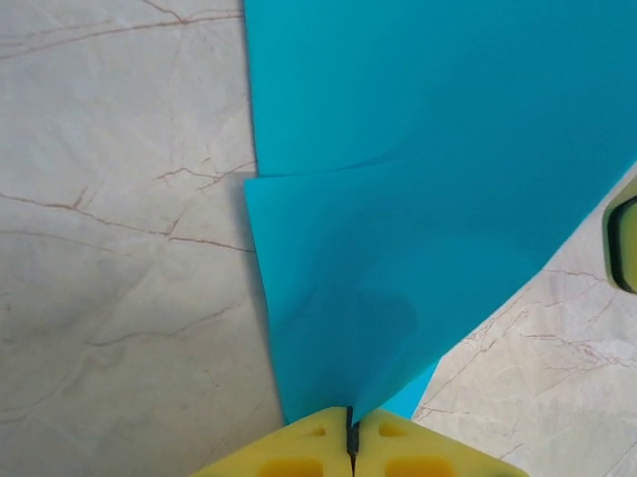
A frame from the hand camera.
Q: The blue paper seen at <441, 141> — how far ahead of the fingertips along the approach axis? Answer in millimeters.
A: 46 millimeters
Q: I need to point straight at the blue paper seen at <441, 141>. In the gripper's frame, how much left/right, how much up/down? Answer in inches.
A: right 0.9 inches, then up 2.1 inches
